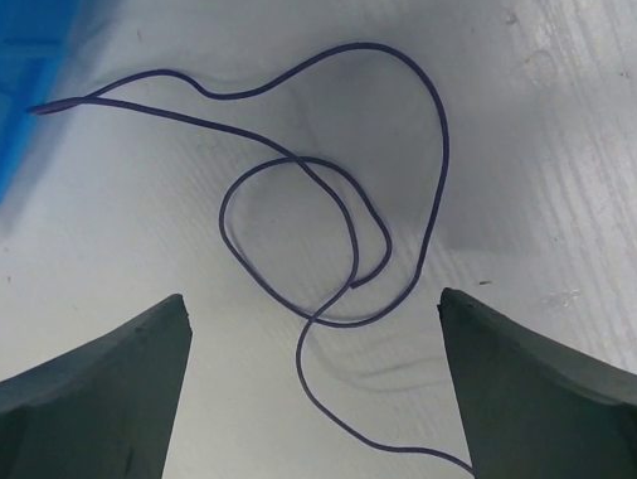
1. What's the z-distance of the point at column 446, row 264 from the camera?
The depth is 17.0 centimeters.
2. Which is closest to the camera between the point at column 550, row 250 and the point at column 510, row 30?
the point at column 510, row 30
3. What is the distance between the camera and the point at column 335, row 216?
Roughly 17.4 centimeters.
